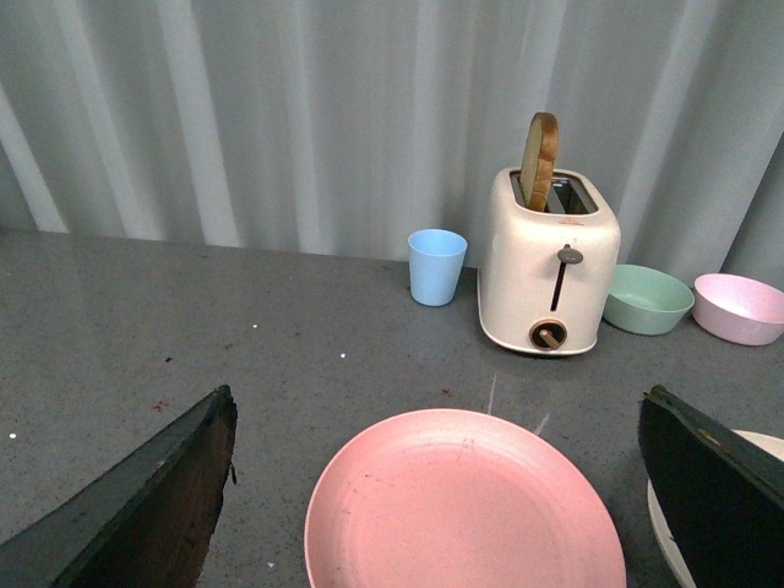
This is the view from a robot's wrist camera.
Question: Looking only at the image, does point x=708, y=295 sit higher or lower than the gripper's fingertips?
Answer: higher

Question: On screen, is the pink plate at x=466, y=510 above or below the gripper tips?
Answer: below

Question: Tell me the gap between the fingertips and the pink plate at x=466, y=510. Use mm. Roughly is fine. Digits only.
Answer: 330

